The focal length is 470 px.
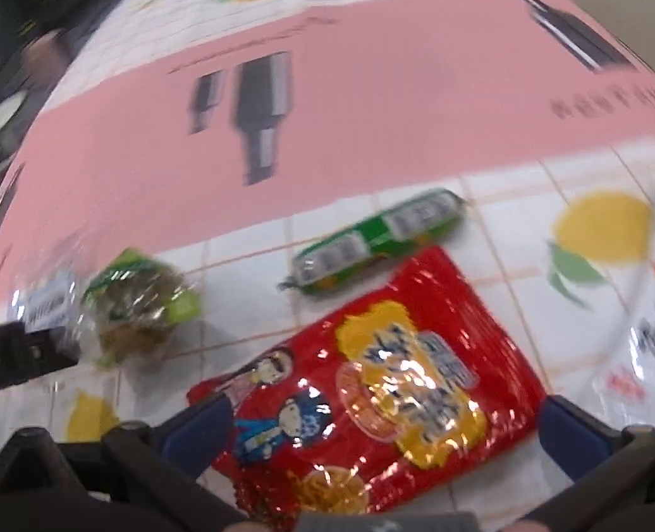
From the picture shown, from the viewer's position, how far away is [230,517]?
6.2cm

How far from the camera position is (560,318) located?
0.186 meters

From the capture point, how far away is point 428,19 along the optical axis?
1.236 ft

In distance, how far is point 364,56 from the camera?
0.352 meters

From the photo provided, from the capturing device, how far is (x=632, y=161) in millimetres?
228

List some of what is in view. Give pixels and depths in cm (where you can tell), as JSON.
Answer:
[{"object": "red snack bag", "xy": [381, 385]}, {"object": "green sausage", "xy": [377, 243], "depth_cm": 20.5}]

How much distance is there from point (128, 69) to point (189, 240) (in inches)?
12.58

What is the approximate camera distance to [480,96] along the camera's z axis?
0.290 meters

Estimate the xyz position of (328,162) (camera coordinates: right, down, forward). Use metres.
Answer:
(0.000, -0.062, 0.278)

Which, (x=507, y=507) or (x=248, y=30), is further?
(x=248, y=30)

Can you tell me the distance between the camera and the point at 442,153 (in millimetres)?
263

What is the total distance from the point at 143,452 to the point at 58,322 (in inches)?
7.67

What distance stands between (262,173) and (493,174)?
0.449 ft

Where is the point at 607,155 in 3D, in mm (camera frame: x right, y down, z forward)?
(159, -66, 235)

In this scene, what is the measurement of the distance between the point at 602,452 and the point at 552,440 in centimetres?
2.1

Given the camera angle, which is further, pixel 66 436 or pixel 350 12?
pixel 350 12

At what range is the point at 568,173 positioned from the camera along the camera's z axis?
23.3cm

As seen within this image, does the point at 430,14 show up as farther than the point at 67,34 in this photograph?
No
